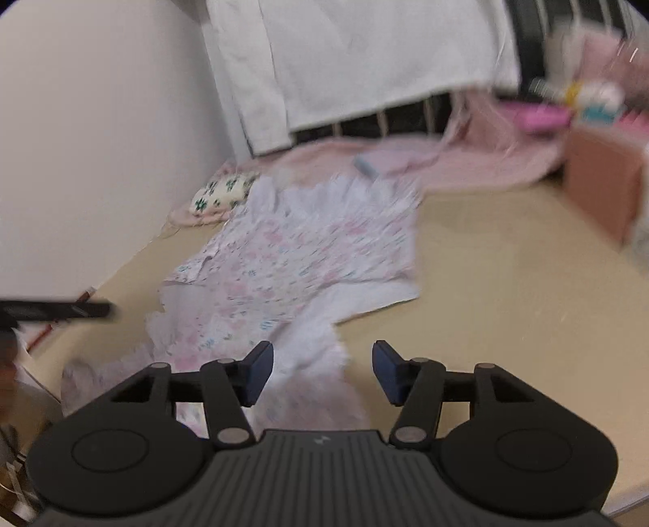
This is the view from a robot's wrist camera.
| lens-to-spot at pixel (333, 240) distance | 41.8 cm |
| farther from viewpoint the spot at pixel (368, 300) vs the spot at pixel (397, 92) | the spot at pixel (397, 92) |
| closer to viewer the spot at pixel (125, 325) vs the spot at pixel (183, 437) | the spot at pixel (183, 437) |
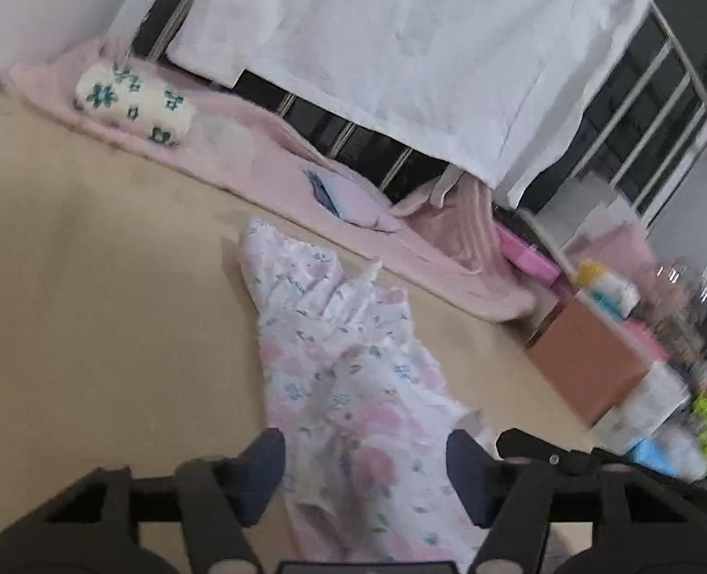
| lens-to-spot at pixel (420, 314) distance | 54.7 cm |
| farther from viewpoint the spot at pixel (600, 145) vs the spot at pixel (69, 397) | the spot at pixel (600, 145) |
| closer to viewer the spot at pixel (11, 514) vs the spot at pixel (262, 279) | the spot at pixel (11, 514) |
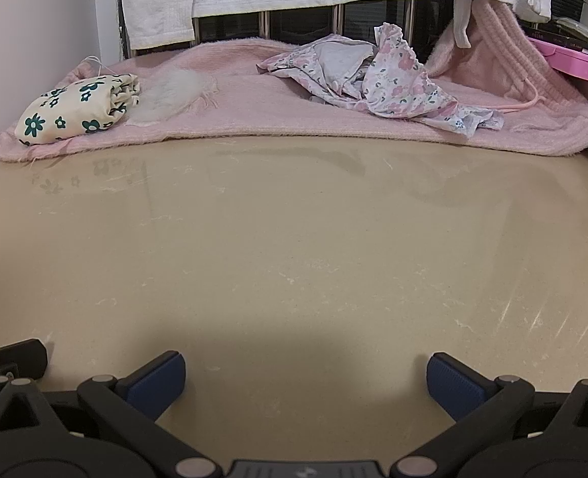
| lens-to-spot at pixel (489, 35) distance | 47.8 cm |
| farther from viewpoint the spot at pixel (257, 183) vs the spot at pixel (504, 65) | the spot at pixel (504, 65) |
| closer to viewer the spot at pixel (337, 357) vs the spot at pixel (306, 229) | the spot at pixel (337, 357) |
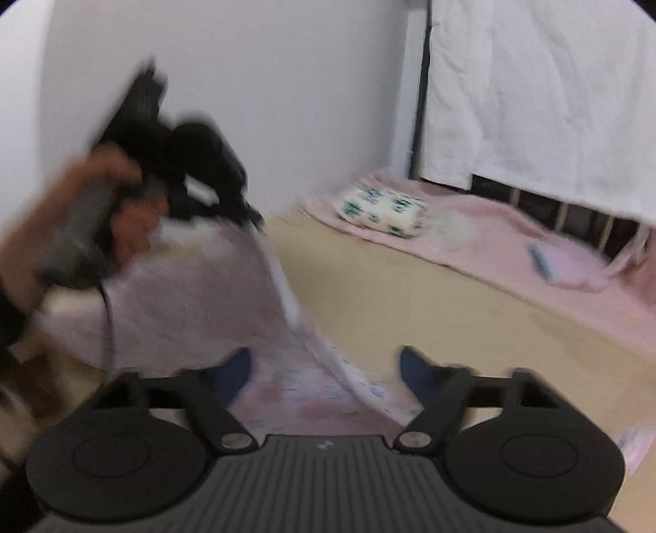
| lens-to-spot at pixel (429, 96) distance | 57.2 cm |
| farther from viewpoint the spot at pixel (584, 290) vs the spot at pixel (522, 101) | the spot at pixel (522, 101) |
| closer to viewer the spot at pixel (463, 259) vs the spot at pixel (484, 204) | the spot at pixel (463, 259) |
